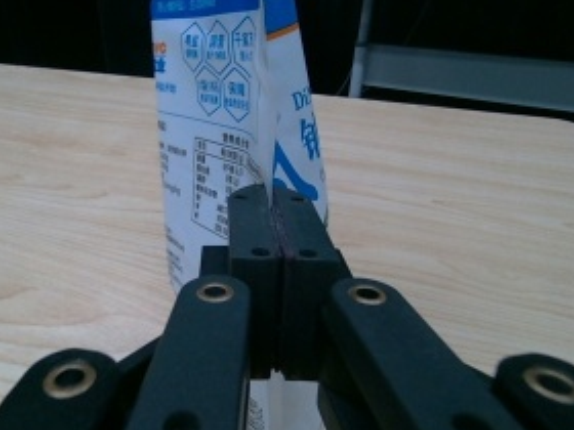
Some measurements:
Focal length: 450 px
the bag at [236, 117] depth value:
12.4 centimetres
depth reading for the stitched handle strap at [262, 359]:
not in this picture
